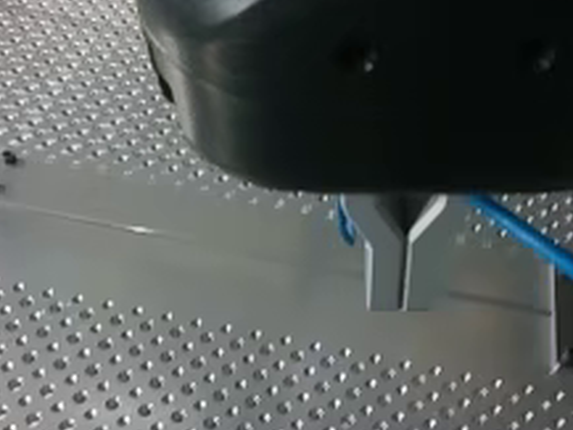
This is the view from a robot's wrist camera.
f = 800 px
> What is the depth value of the surface at column 112, row 333 in centimeters?
52.1
> Which is farther out, the surface at column 85, row 426 or the surface at column 128, row 233?
surface at column 128, row 233
> depth of the surface at column 54, row 415
Give it in centimeters.
47.8
> Can you tell if the surface at column 563, row 209 is more than 85cm away from the camera? (Y/N)
N
